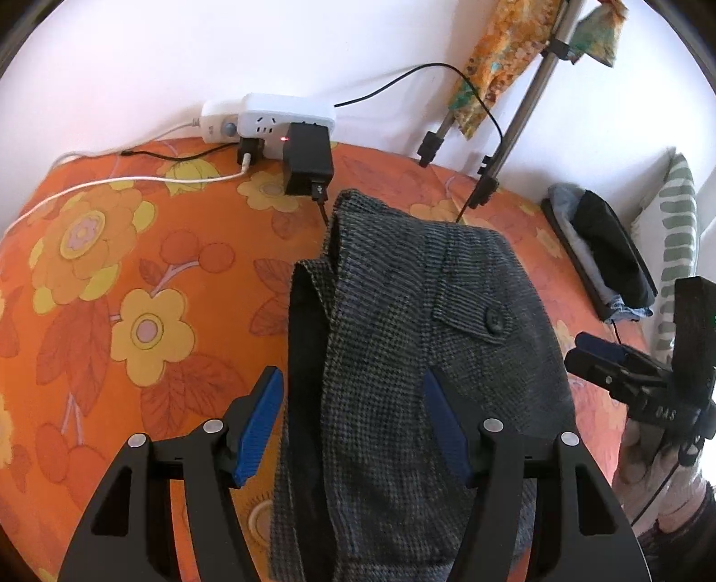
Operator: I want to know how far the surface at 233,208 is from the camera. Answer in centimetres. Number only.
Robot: 21
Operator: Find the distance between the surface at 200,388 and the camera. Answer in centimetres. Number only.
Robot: 13
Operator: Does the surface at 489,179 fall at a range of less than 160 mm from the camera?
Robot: No
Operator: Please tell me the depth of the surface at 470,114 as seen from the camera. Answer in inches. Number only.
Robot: 10
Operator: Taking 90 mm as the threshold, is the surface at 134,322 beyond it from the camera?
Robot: Yes
